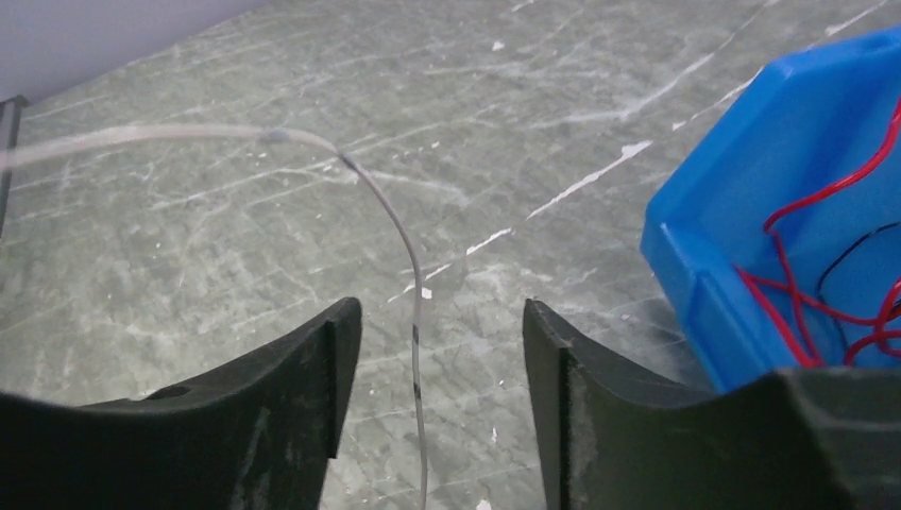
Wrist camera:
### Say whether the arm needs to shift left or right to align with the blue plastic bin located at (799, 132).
right

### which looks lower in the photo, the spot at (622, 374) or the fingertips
the spot at (622, 374)

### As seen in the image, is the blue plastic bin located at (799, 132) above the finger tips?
yes

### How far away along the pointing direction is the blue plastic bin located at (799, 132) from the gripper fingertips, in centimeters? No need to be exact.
6

